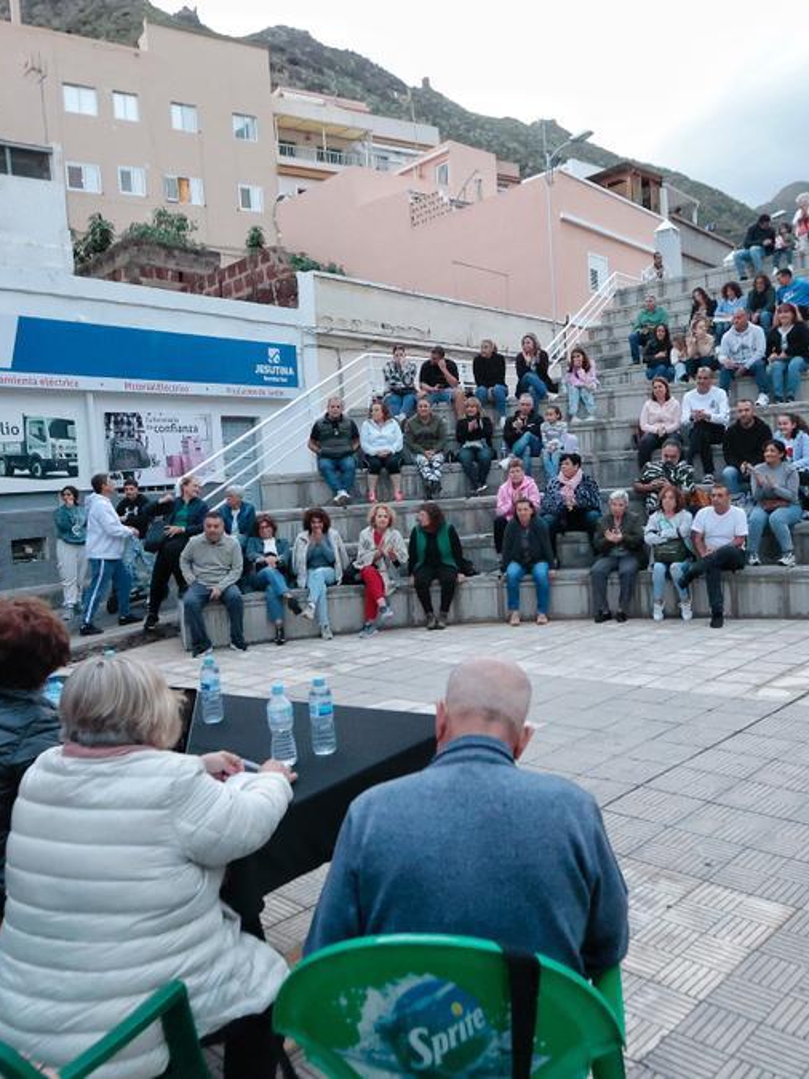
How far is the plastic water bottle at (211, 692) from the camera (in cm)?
368.9
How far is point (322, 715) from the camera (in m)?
3.113
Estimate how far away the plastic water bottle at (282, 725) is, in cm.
308.4
